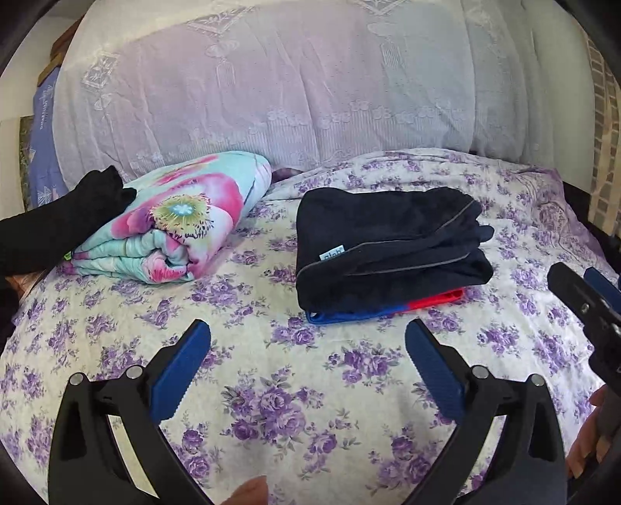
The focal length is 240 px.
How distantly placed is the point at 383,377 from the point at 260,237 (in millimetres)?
327

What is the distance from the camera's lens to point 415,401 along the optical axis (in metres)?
0.159

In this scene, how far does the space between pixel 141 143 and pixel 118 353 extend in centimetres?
68.4

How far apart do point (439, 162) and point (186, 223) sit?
0.596m

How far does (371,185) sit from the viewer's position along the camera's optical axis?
53.3 cm

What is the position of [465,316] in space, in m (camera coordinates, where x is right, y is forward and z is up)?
(0.187, 0.233, -0.073)

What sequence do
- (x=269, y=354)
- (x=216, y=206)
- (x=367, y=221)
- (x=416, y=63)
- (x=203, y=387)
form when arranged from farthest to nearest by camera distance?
(x=416, y=63) → (x=216, y=206) → (x=367, y=221) → (x=269, y=354) → (x=203, y=387)

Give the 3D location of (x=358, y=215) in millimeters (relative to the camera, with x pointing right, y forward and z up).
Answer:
(64, 294, 50)

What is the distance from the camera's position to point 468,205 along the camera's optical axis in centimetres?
26.2

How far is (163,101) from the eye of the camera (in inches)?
19.80

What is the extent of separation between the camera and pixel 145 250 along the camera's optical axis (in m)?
0.283

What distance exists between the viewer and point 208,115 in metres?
0.544

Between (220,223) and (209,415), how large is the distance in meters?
0.266

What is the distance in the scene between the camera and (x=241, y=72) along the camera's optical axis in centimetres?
49.1

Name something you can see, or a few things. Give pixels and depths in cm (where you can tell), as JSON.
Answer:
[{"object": "black garment", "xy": [58, 217]}, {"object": "rolled floral blanket", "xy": [174, 217], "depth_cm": 27.7}, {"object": "red-and-blue garment", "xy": [390, 310], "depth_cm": 25.2}]

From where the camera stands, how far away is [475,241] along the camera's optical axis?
23.5 cm

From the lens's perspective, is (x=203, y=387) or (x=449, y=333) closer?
(x=203, y=387)

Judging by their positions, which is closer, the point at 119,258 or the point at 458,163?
the point at 119,258
